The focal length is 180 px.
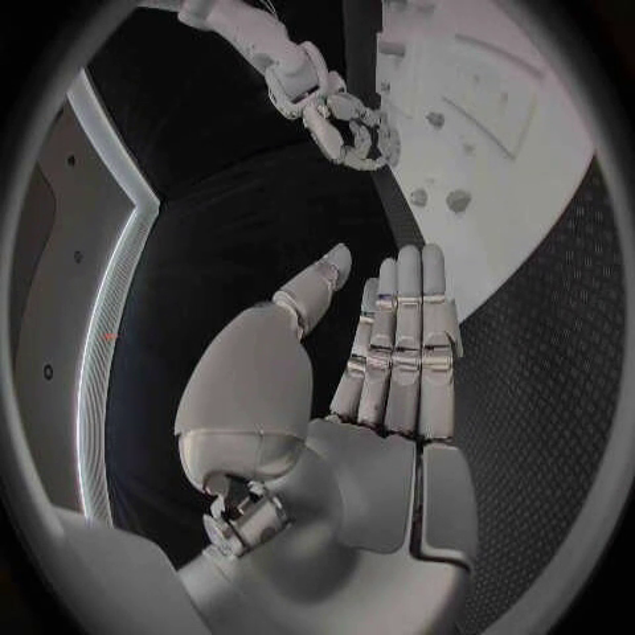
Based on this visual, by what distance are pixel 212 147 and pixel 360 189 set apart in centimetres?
130.3

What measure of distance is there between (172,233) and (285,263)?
1.031 m

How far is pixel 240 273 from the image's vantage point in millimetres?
861

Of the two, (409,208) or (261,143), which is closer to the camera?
(409,208)

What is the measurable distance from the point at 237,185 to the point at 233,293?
2.856 feet

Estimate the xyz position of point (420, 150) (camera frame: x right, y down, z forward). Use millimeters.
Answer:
(150, -201, 206)

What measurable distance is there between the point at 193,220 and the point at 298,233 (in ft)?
2.856

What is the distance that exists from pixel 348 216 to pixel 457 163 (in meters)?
0.923

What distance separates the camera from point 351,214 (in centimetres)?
101.0

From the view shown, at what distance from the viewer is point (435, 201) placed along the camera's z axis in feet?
0.676

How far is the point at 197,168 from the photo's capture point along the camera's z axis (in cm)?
121.5

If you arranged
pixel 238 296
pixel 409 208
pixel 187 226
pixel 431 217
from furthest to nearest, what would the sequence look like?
pixel 187 226 > pixel 238 296 > pixel 409 208 > pixel 431 217

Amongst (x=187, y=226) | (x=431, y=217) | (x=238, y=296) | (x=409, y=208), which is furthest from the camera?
(x=187, y=226)

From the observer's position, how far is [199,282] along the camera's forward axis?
0.851m

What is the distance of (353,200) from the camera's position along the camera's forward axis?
106.4 cm

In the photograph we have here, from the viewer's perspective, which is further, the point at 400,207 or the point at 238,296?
the point at 238,296

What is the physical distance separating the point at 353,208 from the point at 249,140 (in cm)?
110.5

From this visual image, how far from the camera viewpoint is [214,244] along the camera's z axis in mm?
961

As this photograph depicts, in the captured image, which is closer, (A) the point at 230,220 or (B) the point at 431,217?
(B) the point at 431,217

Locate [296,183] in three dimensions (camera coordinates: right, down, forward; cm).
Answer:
(-17.3, -75.8, 115.5)

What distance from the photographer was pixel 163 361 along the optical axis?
2.241ft

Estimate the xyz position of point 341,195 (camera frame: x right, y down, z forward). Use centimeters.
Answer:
(13.7, -63.4, 108.4)

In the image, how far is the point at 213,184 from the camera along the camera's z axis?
126.4 cm
